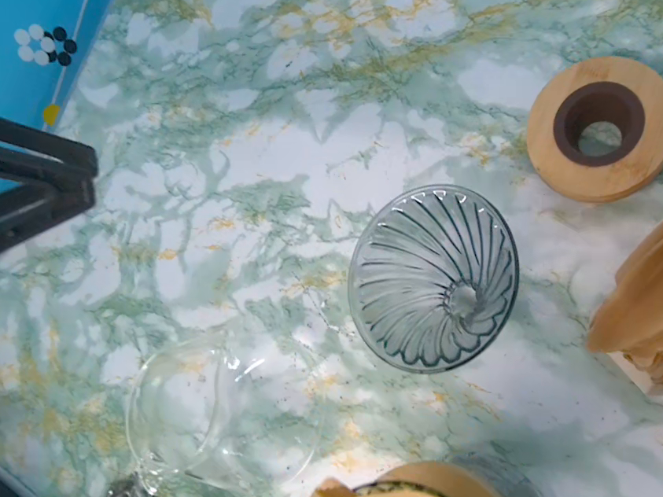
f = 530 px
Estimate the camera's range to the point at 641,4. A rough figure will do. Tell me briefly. Its depth is about 37 centimetres.
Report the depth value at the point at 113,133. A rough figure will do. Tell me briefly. 66 centimetres or so.
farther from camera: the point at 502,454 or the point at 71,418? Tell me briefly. The point at 71,418, it's more distant.
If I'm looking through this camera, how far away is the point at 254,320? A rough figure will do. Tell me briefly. I'd estimate 48 centimetres.
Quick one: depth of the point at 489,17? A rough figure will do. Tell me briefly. I'd say 44 centimetres.
